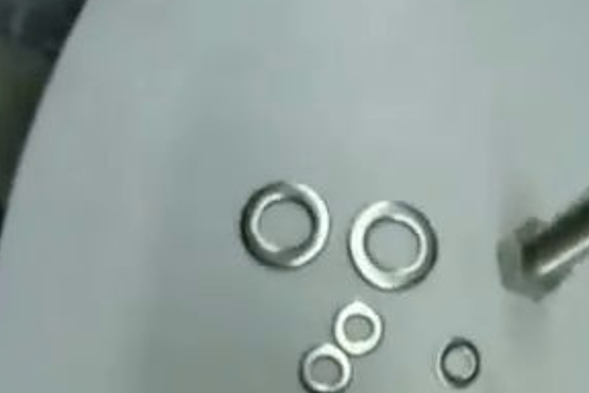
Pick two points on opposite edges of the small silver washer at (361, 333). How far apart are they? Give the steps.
Physical span ≈ 1.9 cm
Edge pixels: (339, 311), (375, 347)
Span in pixels = √((375 - 339)² + (347 - 311)²) = 51 px
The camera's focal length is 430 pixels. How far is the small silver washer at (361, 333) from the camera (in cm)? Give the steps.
Distance = focal length × physical span / span in pixels = 430 × 1.9 / 51 = 16.0 cm
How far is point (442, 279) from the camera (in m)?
0.161
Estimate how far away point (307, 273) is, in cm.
16.2
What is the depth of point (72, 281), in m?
0.159
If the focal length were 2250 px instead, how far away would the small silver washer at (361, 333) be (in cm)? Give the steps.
Distance = focal length × physical span / span in pixels = 2250 × 1.9 / 51 = 83.8 cm
